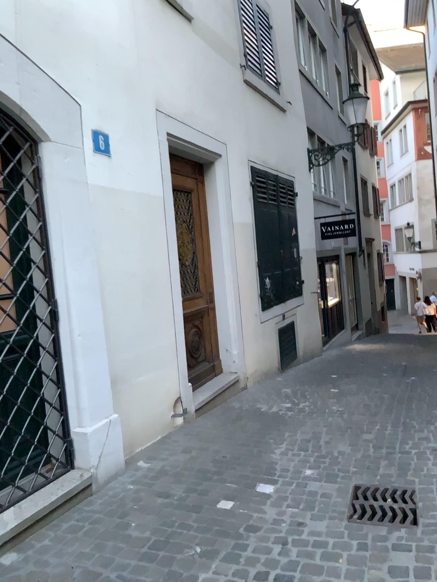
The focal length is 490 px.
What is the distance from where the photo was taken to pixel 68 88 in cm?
320

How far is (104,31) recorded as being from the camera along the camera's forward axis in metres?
3.57

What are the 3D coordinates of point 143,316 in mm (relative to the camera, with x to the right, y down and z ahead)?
(-606, 257, 3982)

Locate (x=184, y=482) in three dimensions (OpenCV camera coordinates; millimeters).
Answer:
(-221, 1315, 3242)

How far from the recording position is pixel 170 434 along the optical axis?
4230 mm

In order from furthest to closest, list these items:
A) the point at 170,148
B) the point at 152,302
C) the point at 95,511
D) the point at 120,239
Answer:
the point at 170,148, the point at 152,302, the point at 120,239, the point at 95,511

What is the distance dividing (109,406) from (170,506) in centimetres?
86

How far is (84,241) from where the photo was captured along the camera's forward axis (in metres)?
3.30

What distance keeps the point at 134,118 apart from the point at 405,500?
3339mm

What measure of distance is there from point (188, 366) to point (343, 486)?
83.4 inches

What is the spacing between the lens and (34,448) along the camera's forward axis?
116 inches

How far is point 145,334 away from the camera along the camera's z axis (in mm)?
4008

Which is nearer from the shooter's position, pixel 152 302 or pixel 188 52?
pixel 152 302

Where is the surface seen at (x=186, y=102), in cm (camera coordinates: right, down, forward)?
(-30, -179, 478)

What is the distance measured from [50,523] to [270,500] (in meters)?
1.29

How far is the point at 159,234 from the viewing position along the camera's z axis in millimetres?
4301

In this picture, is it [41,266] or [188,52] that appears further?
[188,52]

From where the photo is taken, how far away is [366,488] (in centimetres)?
306

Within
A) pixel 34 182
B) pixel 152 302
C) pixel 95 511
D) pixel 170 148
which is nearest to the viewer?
pixel 95 511

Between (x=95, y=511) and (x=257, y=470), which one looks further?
(x=257, y=470)

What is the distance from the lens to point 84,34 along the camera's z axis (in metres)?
3.36

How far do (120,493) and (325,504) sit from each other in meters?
1.28

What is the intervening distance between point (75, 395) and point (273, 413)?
2169 mm
